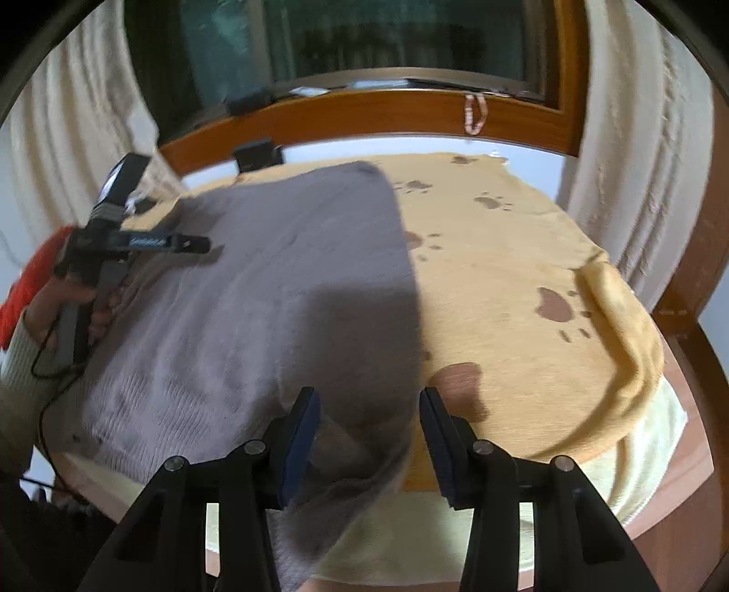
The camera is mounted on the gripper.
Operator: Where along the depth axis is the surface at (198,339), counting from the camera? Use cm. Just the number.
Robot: 19.8
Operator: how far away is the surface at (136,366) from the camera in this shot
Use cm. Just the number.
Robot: 17.9
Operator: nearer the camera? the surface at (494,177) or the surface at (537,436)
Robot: surface at (537,436)
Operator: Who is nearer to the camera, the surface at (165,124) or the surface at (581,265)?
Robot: surface at (581,265)
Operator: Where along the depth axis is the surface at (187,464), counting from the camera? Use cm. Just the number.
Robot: 6.2
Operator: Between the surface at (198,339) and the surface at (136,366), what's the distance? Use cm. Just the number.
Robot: 7.1
